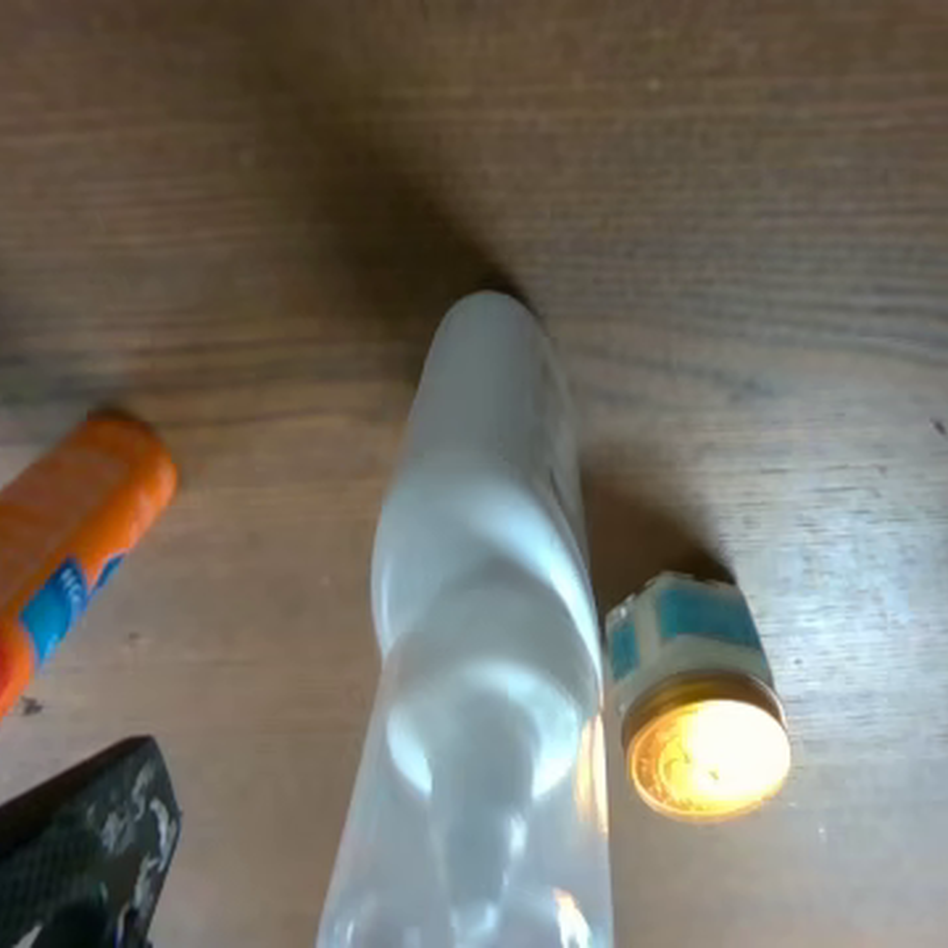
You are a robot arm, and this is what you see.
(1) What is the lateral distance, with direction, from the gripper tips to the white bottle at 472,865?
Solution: left 1.2 cm
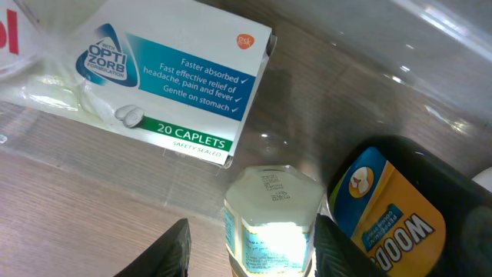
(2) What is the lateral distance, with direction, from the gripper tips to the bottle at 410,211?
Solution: right 5.4 cm
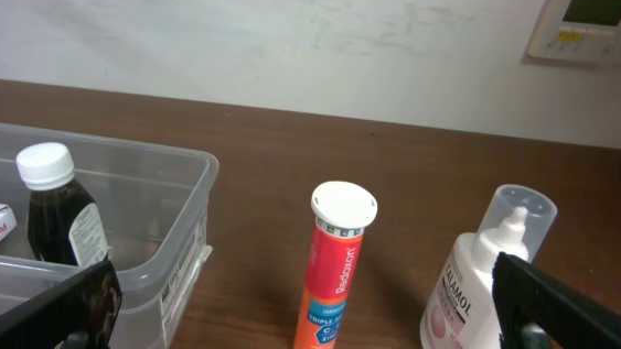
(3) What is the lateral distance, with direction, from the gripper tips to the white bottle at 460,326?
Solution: right 10.3 cm
